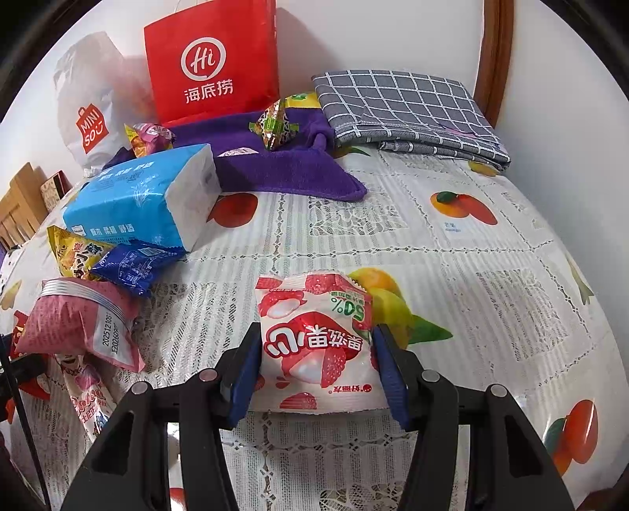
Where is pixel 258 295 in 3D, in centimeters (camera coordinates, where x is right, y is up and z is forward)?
(-3.1, -1.4, 12.1)

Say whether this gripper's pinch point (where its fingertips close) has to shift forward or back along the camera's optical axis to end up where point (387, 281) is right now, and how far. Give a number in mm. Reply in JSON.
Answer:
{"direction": "forward", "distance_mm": 21}

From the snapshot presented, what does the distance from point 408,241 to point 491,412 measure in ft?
0.463

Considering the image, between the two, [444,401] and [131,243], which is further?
[131,243]

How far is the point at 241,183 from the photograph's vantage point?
21.7 cm

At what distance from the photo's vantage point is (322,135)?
0.784ft

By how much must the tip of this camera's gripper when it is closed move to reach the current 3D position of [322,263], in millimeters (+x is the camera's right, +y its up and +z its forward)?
(1, 39, 31)

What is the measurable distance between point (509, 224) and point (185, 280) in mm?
303

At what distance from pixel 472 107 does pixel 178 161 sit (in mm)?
530

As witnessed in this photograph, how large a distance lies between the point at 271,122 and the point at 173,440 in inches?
12.46

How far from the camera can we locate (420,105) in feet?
1.124

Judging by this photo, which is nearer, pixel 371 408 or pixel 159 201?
pixel 371 408

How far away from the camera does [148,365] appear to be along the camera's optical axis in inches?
4.18

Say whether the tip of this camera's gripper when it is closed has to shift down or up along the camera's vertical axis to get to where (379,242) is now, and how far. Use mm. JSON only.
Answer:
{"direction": "up", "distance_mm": 55}

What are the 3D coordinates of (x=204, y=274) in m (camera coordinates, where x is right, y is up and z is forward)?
(-0.078, -0.005, 0.154)

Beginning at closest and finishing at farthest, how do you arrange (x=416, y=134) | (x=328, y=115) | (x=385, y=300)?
(x=385, y=300)
(x=416, y=134)
(x=328, y=115)

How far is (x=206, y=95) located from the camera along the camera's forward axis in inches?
12.01

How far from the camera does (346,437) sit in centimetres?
9.0

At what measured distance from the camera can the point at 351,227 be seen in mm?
185

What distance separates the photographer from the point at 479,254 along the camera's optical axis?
0.167 metres

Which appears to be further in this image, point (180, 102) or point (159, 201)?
point (180, 102)

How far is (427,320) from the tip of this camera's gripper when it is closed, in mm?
63

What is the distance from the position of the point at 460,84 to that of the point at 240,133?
0.474 m

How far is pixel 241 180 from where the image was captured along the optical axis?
214 mm

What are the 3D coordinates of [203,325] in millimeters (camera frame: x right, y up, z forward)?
(-67, -34, 128)

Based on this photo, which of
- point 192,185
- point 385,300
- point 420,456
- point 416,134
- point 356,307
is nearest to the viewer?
point 420,456

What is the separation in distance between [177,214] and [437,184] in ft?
0.838
